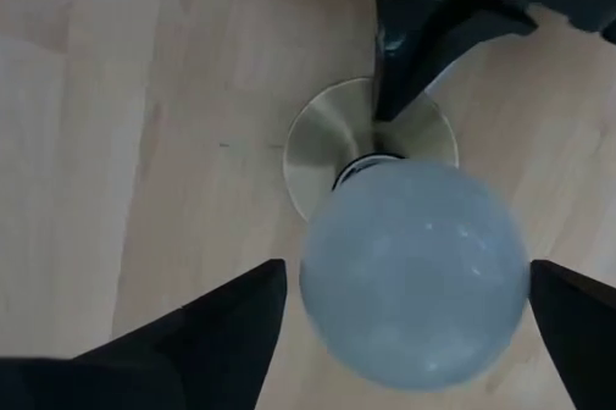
In a NumPy image array indexed as img[row, col] with row 0 at the top, is the row index of the lightbulb located at (x=416, y=265) larger than that of the base disc located at (x=334, y=136)? -> yes
If the image is read out row by row starting from the top, is the lightbulb located at (x=416, y=265) reached before the base disc located at (x=334, y=136)? -> no
Cutting a taut straight cable from the camera to each object, which object, the base disc located at (x=334, y=136) or the lightbulb located at (x=416, y=265), gets the shorter cable? -> the lightbulb
If the image were mistakenly rotated a full 360 degrees, which side of centre would the lightbulb located at (x=416, y=265) land on, right or left? -> right
